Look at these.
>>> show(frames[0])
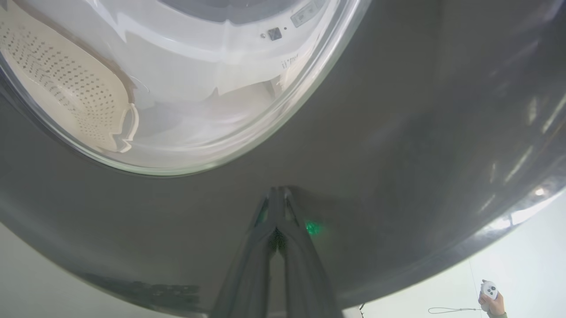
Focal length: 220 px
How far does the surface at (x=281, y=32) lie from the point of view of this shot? about 0.387 m
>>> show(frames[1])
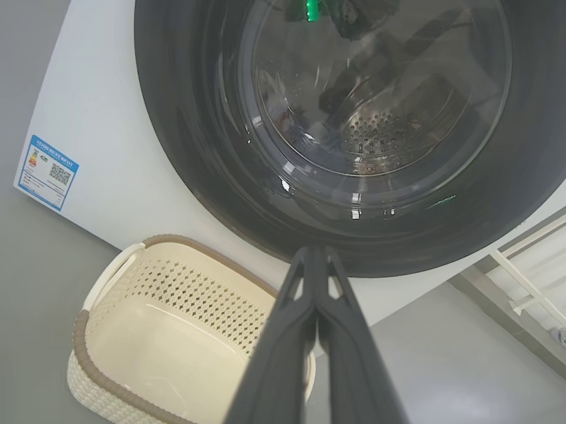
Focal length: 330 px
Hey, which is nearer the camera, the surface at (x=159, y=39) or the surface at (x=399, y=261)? the surface at (x=159, y=39)
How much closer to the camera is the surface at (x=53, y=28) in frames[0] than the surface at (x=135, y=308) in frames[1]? 0.210 m
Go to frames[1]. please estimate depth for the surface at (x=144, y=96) about 0.359 m
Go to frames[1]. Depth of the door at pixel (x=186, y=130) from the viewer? about 0.374 m
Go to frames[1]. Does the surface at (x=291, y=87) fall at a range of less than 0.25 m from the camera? no
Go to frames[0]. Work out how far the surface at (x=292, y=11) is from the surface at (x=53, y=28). about 0.391 m
